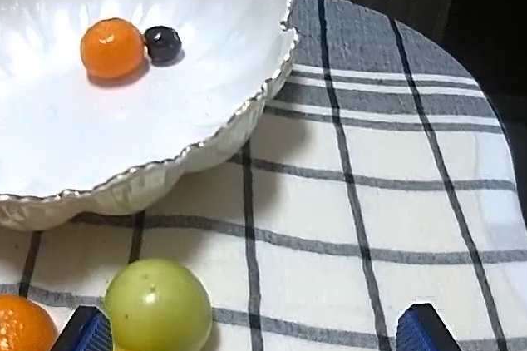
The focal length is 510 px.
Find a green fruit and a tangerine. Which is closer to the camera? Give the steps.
Green fruit: at (159, 312), depth ≈ 19.7 cm
Tangerine: at (113, 50), depth ≈ 33.0 cm
Depths: 19.7 < 33.0
Closer to the camera: green fruit
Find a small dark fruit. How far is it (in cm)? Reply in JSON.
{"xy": [163, 43], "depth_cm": 35.3}
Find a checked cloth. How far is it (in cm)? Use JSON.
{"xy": [329, 229], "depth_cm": 27.7}
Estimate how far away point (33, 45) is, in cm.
37.6
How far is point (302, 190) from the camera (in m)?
0.30
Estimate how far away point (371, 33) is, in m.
0.42
